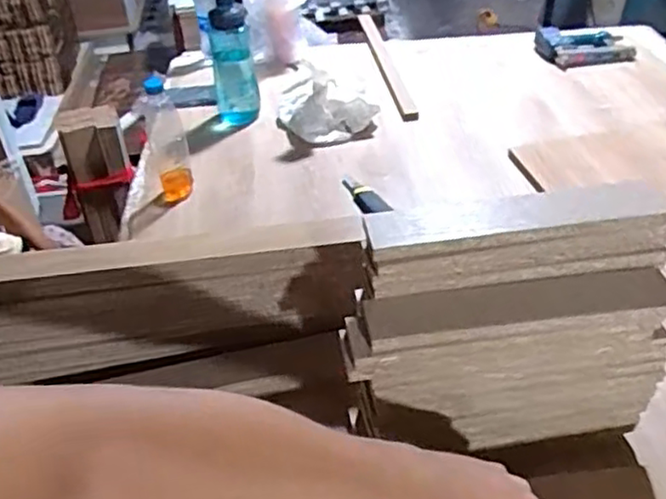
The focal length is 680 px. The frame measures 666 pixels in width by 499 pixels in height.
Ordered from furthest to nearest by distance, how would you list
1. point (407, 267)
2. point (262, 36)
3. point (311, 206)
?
point (262, 36) > point (311, 206) > point (407, 267)

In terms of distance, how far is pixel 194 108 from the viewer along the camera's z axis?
151.6cm

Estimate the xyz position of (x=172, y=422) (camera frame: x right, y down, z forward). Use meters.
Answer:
(-0.096, 0.103, 0.397)

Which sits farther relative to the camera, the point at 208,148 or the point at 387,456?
the point at 208,148

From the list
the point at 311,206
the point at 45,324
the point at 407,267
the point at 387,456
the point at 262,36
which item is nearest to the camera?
the point at 387,456

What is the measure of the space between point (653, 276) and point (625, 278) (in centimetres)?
2.7

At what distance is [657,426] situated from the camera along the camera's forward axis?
2.577ft

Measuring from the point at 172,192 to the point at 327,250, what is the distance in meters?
0.482

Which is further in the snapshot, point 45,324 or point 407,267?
point 45,324

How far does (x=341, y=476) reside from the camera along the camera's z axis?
0.457 metres

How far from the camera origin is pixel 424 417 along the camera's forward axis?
0.695 meters

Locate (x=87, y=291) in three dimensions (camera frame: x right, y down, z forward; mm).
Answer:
(-301, 51, 816)

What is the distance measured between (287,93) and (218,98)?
156 millimetres

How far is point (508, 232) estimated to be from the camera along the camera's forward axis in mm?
644

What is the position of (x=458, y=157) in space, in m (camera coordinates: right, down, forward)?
(0.254, -0.187, 1.384)

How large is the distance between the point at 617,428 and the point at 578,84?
1.061m

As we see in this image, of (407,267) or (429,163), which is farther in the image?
(429,163)

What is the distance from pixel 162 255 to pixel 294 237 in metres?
0.162

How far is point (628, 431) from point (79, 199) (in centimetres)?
212.5

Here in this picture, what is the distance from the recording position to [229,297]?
0.863 meters

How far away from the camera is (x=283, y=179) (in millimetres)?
1271

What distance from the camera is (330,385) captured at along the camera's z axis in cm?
85.5

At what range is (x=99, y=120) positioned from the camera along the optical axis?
221.5cm
